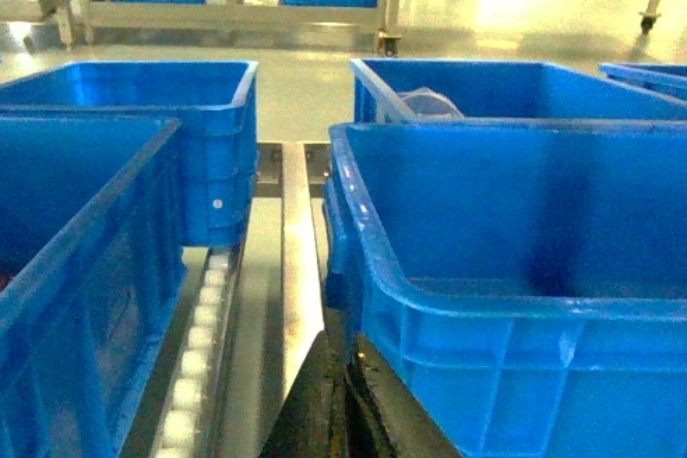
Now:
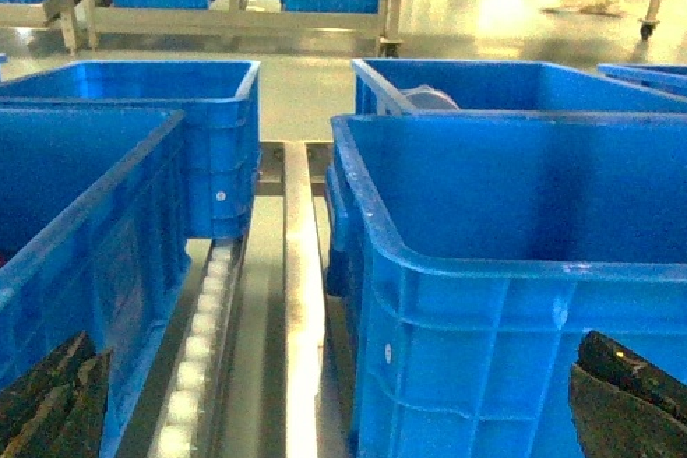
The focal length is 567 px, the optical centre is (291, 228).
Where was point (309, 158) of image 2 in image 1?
[307, 160]
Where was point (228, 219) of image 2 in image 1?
[225, 227]
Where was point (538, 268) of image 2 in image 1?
[544, 306]
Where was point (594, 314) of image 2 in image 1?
[601, 351]
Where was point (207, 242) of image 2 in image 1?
[204, 250]
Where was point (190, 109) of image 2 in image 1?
[186, 117]
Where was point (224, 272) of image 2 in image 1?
[221, 282]
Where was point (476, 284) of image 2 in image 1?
[480, 323]
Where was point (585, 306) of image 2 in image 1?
[593, 343]
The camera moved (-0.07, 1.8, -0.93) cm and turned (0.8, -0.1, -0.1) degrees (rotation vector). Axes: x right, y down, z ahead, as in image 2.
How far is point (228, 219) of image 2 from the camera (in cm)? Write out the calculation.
Match in image 1: (225, 227)
Lens distortion: small
Corrected for the turn = (225, 227) rotated by (-0.8, 0.1, 0.1) degrees = (226, 235)
Parallax in y = 235 - 219 = 16 px
Pixels from centre = 235 - 228 = 7 px
Depth = (focal length · move down - pixels from centre · move ahead) / parallax = (567 · 1.8 - 7 · (-0.93)) / 16 = (1020.6 - (-6.51)) / 16 = 1027.11 / 16 = 64.2 cm
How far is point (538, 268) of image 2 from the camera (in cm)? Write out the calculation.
Match in image 1: (544, 306)
Lens distortion: small
Corrected for the turn = (544, 306) rotated by (-0.8, 0.1, 0.1) degrees = (546, 315)
Parallax in y = 315 - 268 = 47 px
Pixels from centre = 315 - 228 = 87 px
Depth = (focal length · move down - pixels from centre · move ahead) / parallax = (567 · 1.8 - 87 · (-0.93)) / 47 = (1020.6 - (-80.91)) / 47 = 1101.51 / 47 = 23.4 cm
